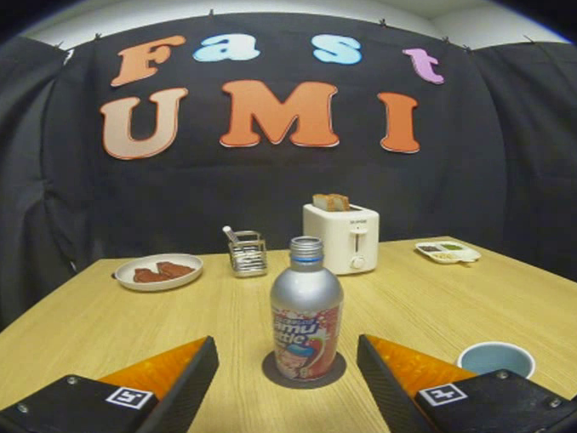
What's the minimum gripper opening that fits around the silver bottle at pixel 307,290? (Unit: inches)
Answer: 2.4 inches
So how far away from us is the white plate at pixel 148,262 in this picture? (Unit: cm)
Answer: 60.6 centimetres
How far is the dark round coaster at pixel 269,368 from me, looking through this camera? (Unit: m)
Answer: 0.285 metres
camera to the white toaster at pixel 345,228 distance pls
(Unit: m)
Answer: 0.514 metres
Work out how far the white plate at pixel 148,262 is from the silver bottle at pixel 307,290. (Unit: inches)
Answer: 19.9 inches
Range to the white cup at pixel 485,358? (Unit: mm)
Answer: 174 millimetres
